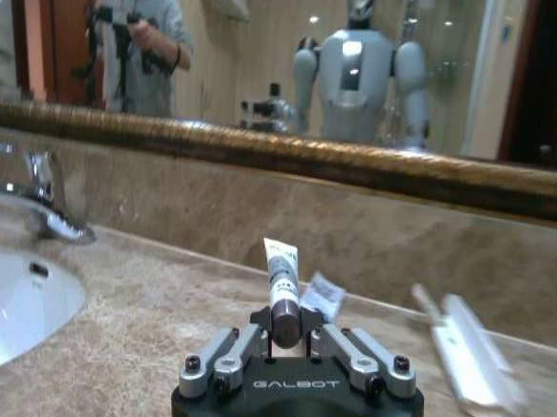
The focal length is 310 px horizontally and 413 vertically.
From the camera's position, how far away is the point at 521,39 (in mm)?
1325

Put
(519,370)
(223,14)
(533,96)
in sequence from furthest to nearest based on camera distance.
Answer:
(223,14) > (533,96) > (519,370)

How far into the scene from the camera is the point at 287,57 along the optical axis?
2.772 m

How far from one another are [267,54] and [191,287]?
8.865 ft

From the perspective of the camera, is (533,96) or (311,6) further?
(311,6)

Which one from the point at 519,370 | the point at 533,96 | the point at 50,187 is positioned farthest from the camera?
the point at 533,96

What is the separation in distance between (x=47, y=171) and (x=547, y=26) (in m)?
1.728

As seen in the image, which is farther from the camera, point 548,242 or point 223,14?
point 223,14

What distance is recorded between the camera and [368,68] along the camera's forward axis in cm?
121.5

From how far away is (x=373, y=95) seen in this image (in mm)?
1227

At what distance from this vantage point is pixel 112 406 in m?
0.258

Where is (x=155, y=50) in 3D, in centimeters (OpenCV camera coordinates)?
(-55.0, -53.0, 138.9)

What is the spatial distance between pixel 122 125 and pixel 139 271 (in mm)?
218

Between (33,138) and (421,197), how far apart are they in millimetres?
771

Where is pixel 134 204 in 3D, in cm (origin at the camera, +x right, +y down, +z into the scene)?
(-28.1, -0.6, 59.8)

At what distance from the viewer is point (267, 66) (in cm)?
290.8

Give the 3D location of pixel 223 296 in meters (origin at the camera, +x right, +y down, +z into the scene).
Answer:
(-0.081, 0.096, 0.450)

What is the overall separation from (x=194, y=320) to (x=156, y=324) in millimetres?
46

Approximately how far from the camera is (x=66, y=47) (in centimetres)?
209.7

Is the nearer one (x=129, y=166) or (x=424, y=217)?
(x=424, y=217)

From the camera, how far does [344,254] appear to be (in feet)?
1.622

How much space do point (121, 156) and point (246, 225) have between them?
0.274 metres

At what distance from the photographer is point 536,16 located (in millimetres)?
1292
